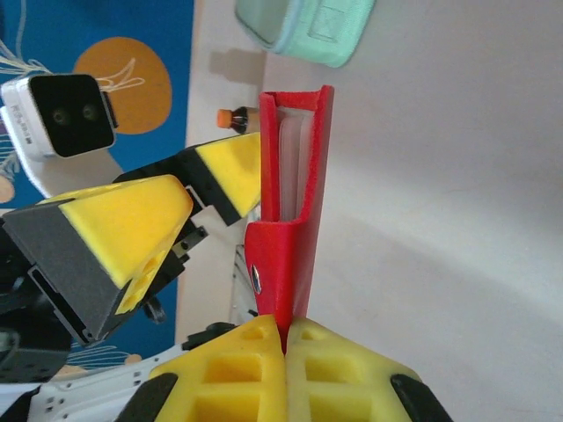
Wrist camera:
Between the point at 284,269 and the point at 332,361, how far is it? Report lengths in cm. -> 2.3 cm
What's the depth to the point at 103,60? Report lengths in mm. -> 571 mm
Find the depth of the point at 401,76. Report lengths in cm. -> 31.6 cm
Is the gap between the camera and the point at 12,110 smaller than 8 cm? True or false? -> false
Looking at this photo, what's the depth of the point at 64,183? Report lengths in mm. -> 190 mm
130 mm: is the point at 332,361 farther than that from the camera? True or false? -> false
